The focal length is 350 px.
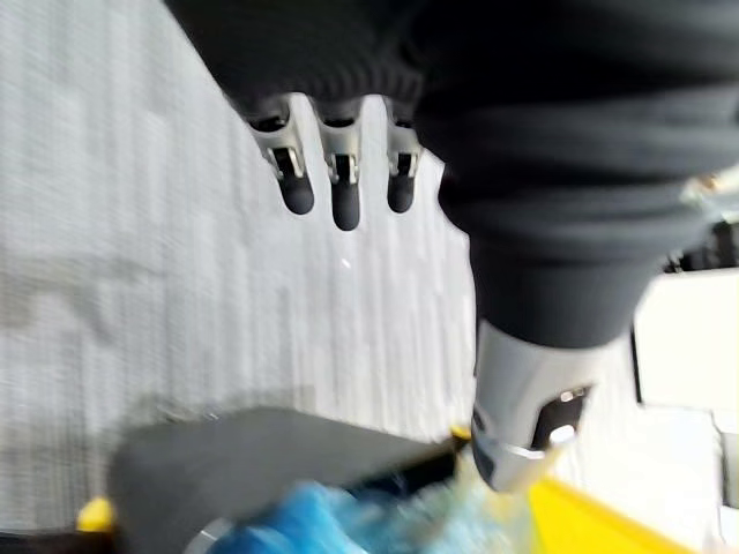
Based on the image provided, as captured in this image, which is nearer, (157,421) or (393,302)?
(157,421)

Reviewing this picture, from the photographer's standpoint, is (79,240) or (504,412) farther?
(79,240)

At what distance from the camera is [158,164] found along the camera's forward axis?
54.4 cm

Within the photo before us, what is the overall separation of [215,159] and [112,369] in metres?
0.365

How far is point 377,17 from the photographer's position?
53 mm

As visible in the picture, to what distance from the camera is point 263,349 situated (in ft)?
2.111

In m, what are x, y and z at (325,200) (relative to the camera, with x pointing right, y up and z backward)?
(-0.125, 0.190, -0.776)

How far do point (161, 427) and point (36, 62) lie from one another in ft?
1.707

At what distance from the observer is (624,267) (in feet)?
0.202

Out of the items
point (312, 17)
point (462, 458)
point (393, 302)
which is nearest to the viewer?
point (312, 17)

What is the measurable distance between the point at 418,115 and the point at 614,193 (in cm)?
3.4

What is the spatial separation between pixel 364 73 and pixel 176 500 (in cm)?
30.1

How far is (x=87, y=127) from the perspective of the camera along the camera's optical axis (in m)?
0.485

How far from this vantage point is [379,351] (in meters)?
0.852

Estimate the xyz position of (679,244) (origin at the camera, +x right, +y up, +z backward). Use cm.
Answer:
(5.0, 0.7, -5.9)

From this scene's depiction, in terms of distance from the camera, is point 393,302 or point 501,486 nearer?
point 501,486

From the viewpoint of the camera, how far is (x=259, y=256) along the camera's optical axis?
2.134 ft

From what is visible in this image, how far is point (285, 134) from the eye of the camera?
136mm

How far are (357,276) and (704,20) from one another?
0.791m

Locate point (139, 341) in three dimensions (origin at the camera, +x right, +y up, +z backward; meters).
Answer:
(-0.352, -0.081, -0.508)

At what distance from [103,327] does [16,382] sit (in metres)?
0.106

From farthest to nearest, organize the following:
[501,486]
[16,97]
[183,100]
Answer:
[183,100] > [16,97] > [501,486]

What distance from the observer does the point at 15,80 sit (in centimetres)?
43.4
